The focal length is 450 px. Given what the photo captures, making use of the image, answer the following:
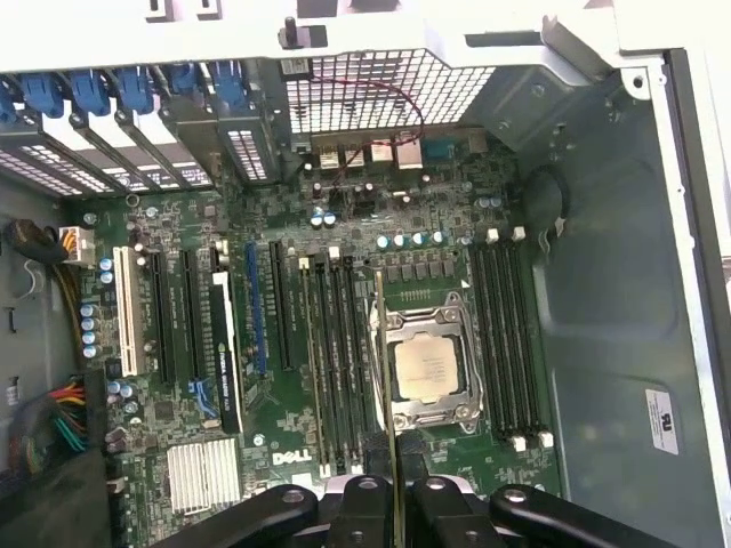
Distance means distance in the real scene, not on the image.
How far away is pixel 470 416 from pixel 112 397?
0.242 metres

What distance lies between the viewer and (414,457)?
142 mm

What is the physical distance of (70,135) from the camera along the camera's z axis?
0.218m

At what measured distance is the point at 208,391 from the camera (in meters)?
0.304

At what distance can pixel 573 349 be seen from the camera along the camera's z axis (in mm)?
300

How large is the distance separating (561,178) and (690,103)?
98 millimetres

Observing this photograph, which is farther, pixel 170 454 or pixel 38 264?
pixel 170 454

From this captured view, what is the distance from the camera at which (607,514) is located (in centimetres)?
28.2

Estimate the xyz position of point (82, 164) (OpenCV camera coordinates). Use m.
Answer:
(-0.159, -0.066, 0.254)

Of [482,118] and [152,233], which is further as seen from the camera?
[152,233]

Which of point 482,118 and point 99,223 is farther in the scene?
point 99,223

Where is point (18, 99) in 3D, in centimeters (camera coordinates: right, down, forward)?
(-15.5, -8.1, 20.1)

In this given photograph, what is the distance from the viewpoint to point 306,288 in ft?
1.048

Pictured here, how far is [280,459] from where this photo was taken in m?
0.311

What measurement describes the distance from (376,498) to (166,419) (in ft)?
0.801

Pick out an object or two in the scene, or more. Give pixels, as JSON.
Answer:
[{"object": "ram stick", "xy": [386, 377]}]

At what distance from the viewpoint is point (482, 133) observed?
322mm

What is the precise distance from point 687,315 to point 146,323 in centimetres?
31.1
